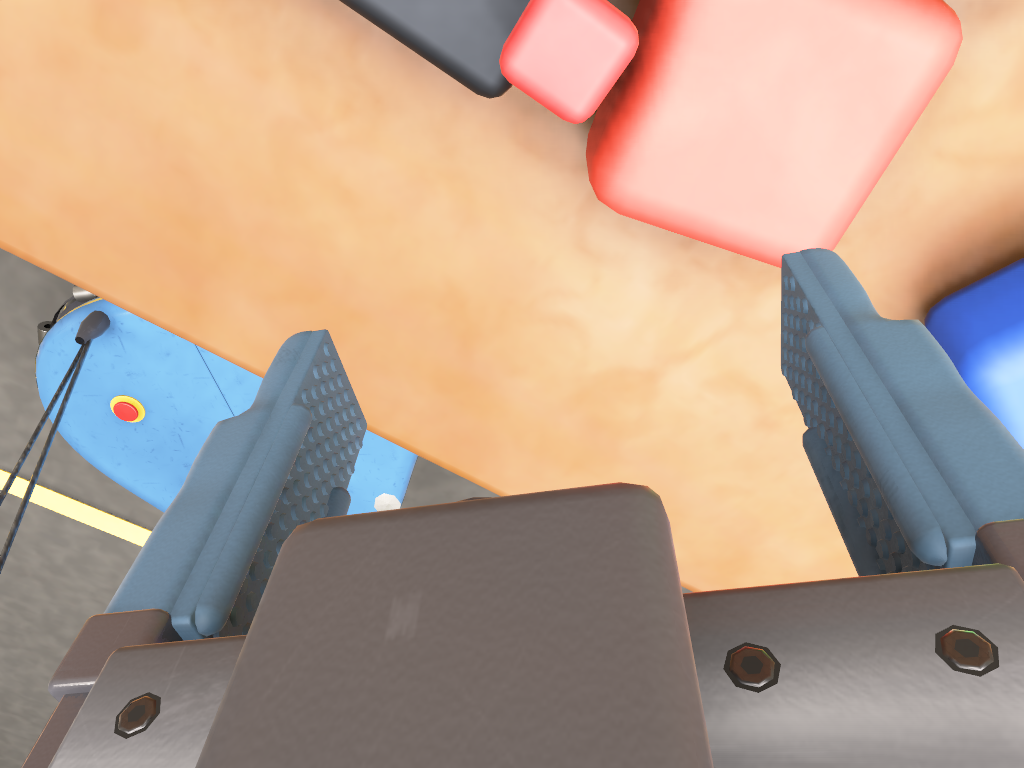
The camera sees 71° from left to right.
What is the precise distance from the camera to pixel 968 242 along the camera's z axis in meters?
0.293

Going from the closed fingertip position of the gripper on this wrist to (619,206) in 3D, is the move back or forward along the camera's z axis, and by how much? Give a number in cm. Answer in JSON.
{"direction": "forward", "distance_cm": 7.9}

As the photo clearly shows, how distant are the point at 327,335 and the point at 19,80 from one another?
0.211m

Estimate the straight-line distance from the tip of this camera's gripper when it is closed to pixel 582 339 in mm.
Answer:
172

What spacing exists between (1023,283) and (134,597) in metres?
0.313

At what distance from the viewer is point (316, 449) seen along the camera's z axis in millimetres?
143

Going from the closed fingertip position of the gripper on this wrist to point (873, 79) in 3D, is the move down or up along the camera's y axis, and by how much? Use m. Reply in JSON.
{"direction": "up", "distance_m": 0.080}

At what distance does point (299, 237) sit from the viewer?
30.4 centimetres

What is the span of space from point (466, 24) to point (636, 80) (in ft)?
0.173

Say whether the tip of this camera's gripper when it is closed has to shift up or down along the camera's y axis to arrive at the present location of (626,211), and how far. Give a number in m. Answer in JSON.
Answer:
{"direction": "up", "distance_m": 0.049}

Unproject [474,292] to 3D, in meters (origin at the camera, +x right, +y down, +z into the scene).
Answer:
(-0.016, -0.040, 0.316)

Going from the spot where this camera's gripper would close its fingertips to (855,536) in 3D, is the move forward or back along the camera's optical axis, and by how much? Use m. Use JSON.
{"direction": "back", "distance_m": 0.045}

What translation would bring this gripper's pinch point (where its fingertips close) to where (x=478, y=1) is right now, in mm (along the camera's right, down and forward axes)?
(-19, -100, 47)

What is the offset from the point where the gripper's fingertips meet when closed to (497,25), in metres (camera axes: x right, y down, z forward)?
(-0.013, -0.095, 0.050)

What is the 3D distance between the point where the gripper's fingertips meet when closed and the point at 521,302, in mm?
162

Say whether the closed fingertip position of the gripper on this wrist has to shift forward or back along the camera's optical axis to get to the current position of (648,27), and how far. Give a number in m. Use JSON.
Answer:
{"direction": "forward", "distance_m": 0.055}

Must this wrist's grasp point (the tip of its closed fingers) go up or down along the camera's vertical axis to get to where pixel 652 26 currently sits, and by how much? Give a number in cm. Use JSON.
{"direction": "up", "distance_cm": 9.6}

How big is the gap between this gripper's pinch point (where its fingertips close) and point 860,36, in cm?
13.2

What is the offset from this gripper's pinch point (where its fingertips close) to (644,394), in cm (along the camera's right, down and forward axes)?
(5.4, 1.3, 18.6)

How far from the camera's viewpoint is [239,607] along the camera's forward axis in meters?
0.108
